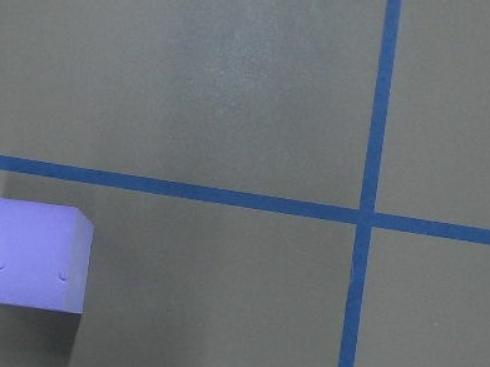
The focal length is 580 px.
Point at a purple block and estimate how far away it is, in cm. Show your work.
Position in the image: (29, 248)
Opposite edges: (20, 304), (34, 202)
Apparent span = √((34 − 20)² + (304 − 202)²) = 103 px
Real span ≈ 5.9 cm
Distance = focal length × real span ÷ apparent span = 580 × 5.9 ÷ 103 = 33.2 cm
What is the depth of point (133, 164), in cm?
40.0
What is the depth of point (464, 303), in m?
0.38
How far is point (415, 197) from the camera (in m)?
0.39
